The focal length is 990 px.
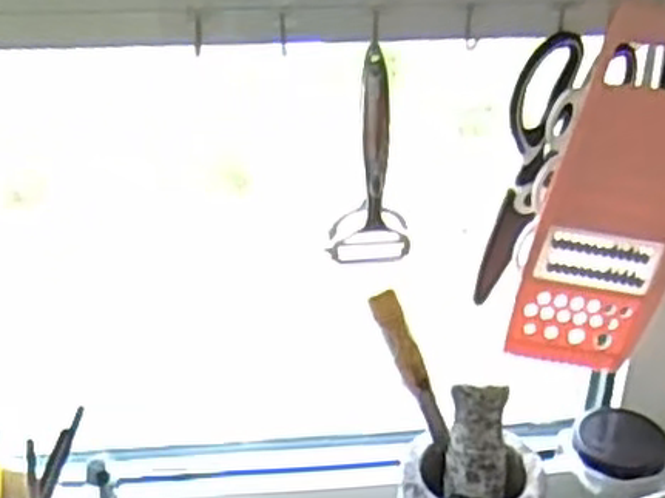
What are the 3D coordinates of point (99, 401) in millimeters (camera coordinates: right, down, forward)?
(-227, 149, 967)

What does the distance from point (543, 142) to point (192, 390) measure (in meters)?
0.51

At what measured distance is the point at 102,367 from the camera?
978 mm

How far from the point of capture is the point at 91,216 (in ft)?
3.29

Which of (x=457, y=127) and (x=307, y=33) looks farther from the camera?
(x=457, y=127)

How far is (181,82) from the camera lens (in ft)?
3.34

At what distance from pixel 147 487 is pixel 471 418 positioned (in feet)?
0.90

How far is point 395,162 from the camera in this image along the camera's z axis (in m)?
0.90

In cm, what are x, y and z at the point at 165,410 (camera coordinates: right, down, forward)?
(-16.7, 16.2, 99.2)

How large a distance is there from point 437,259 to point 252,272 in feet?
0.74

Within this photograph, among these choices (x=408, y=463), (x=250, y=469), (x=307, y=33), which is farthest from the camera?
(x=250, y=469)

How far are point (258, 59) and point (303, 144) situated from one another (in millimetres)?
97

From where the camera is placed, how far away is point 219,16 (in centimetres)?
59.4

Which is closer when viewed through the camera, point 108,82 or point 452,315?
point 452,315

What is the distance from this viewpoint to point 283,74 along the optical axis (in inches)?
40.23

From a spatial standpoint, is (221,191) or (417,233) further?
(221,191)

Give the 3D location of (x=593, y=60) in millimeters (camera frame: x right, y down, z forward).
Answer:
(163, -118, 619)

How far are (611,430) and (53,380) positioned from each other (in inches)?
20.48

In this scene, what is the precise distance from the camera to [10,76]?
3.281 feet

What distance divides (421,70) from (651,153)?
0.26 metres

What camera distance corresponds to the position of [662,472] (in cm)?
72.4

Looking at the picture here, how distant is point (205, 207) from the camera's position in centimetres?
103.8

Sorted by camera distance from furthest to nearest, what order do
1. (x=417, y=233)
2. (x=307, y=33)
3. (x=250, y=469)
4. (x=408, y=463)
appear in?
(x=417, y=233), (x=250, y=469), (x=408, y=463), (x=307, y=33)
